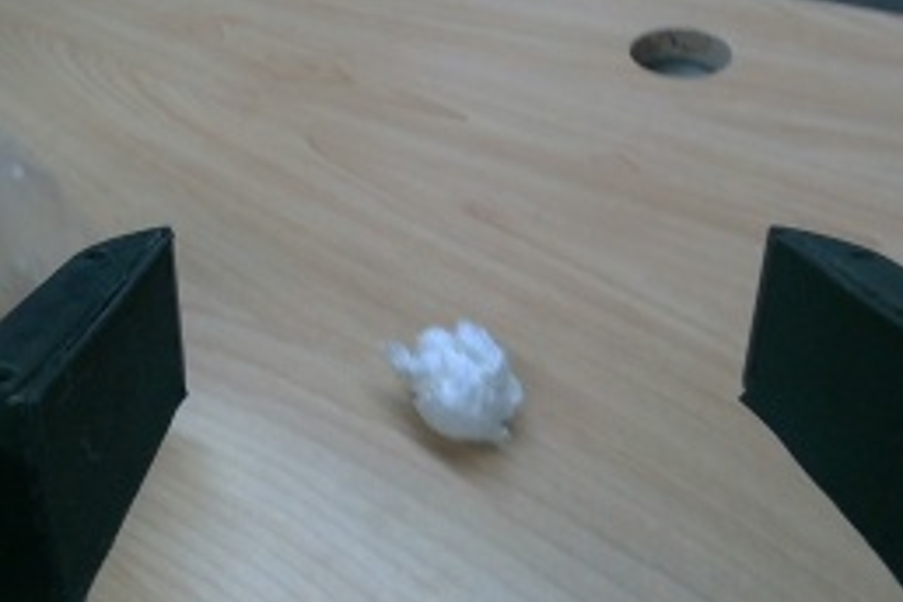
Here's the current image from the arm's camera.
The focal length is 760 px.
**Question:** Locate a ball with one point.
**Answer:** (460,383)

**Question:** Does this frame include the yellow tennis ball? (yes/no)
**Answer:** no

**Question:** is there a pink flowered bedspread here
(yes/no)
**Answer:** no

